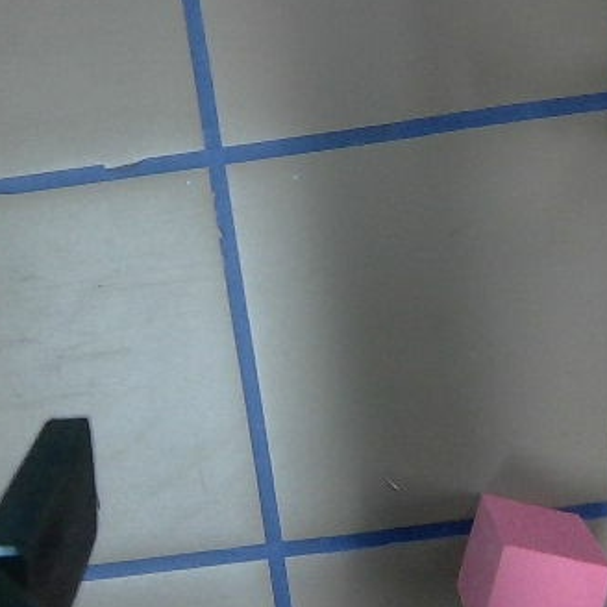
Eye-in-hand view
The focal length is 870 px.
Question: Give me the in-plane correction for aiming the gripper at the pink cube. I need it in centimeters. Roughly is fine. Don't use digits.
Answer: Eleven centimetres right, twenty centimetres down.

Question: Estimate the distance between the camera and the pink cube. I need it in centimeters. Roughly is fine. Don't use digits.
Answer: Forty-five centimetres.

